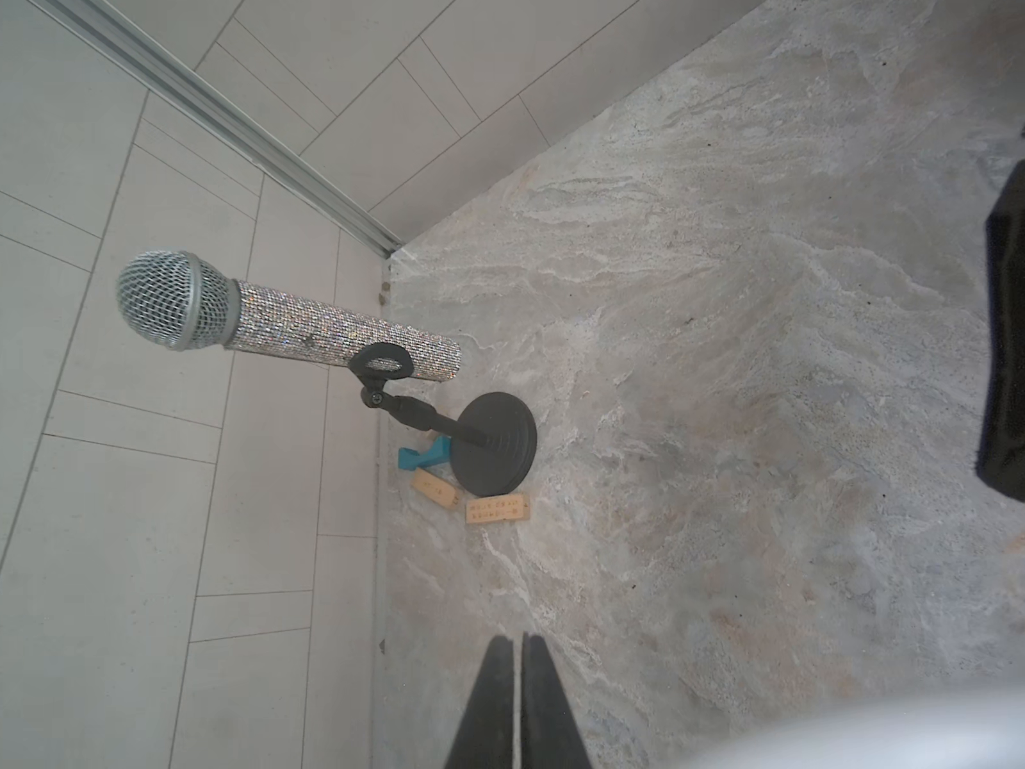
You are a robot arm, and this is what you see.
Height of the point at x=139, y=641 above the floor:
23.1 centimeters
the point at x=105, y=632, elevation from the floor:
25.4 centimeters
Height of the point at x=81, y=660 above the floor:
26.5 centimeters
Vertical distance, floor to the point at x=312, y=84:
21.5 centimeters
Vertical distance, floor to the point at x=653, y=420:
0.0 centimeters
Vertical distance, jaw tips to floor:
30.9 centimeters
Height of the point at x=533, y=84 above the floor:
5.4 centimeters
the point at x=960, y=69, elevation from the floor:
0.0 centimeters
